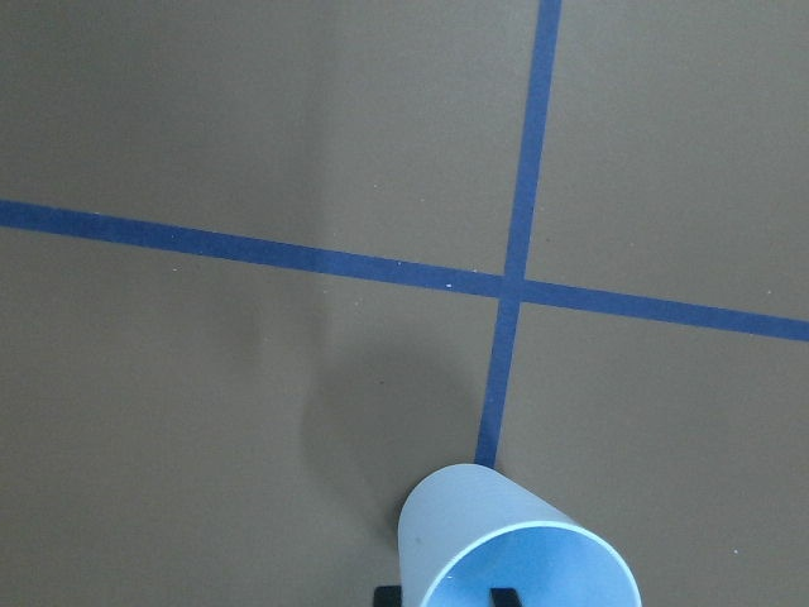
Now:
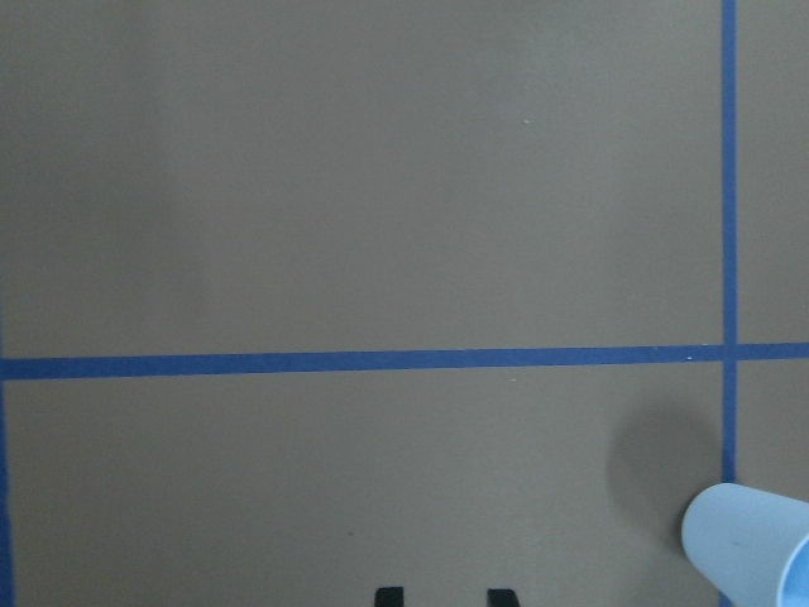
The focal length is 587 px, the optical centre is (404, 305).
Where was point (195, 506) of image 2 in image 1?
out of view
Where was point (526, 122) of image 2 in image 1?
out of view
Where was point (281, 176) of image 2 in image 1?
out of view
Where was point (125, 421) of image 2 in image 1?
out of view
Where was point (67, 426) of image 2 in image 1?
out of view
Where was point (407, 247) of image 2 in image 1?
out of view
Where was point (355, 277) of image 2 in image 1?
out of view
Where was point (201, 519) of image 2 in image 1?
out of view
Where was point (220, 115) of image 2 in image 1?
out of view
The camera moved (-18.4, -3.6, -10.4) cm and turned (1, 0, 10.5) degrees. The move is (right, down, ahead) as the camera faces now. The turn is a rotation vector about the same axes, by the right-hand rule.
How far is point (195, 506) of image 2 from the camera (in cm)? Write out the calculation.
In image 1: out of view, so can't triangulate
Depth ~ 30.1 cm
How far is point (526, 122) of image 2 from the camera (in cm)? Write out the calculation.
In image 1: out of view, so can't triangulate
Depth ~ 32.9 cm
